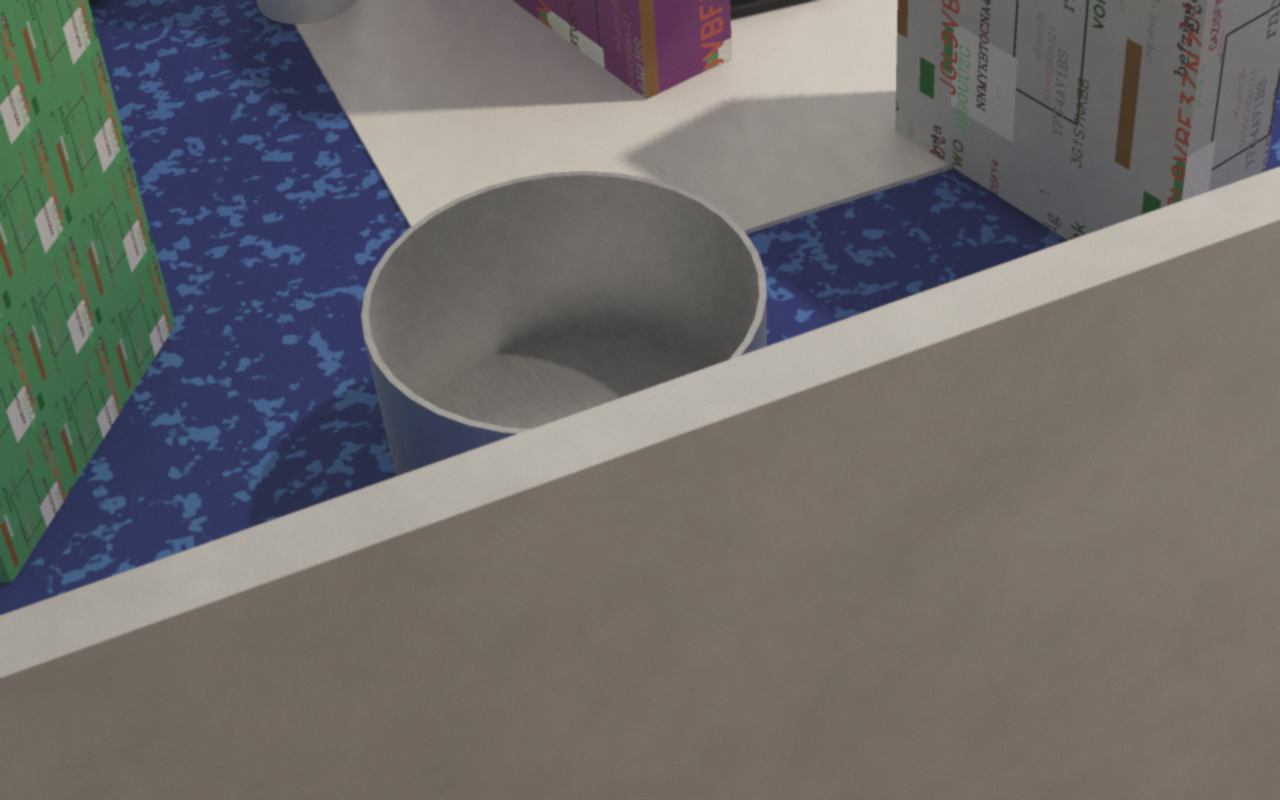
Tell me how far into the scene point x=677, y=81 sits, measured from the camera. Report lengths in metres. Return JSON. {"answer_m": 1.204}
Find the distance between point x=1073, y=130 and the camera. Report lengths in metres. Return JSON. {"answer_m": 1.047}
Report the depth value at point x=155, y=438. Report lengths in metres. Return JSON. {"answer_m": 1.031}
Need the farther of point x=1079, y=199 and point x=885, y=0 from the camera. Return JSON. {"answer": "point x=885, y=0"}
